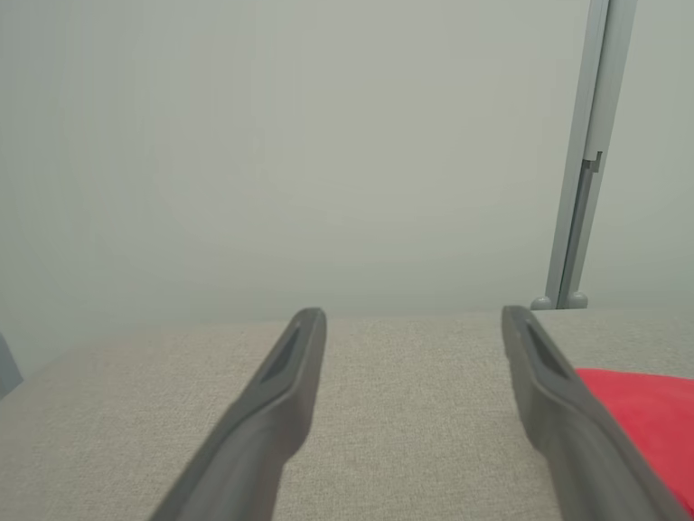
Going straight from the surface at (x=251, y=305) to the surface at (x=386, y=7) covers 20.3 inches.
The z-distance from the camera to the surface at (x=664, y=6) is 24.0 inches.
Straight-line distance, the surface at (x=664, y=6) to the surface at (x=679, y=213): 13.5 inches.
The surface at (x=473, y=389) is at a depth of 14.0 inches.
The direct distance between the surface at (x=372, y=327) and the surface at (x=183, y=168) works out to 16.5 inches.
From the lens, the surface at (x=183, y=168) is about 28.5 inches away.
The surface at (x=386, y=7) sits 25.1 inches from the camera.
